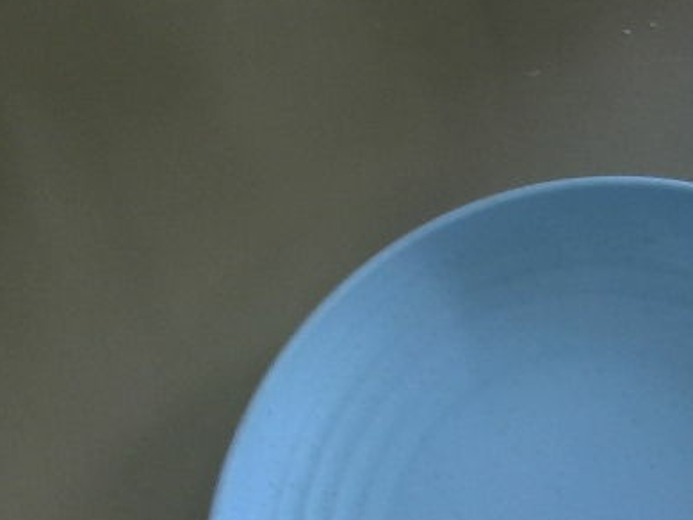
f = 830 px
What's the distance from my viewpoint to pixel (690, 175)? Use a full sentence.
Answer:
From the lens, pixel (690, 175) is about 9.7 inches away.
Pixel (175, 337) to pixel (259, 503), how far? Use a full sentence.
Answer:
Measured in 3D, the distance from pixel (175, 337) to pixel (259, 503) is 2.3 inches.
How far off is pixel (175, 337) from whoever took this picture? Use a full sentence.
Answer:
The depth of pixel (175, 337) is 9.9 inches.
